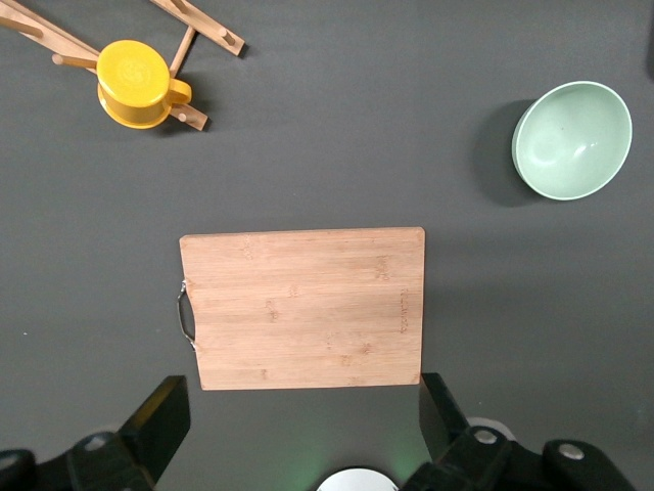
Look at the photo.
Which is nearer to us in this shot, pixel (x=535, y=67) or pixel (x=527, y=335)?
pixel (x=535, y=67)
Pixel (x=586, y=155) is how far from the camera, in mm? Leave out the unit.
498
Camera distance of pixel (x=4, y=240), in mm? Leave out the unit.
545
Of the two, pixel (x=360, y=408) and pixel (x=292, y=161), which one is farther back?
pixel (x=360, y=408)
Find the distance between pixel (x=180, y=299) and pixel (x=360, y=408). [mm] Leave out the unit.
320
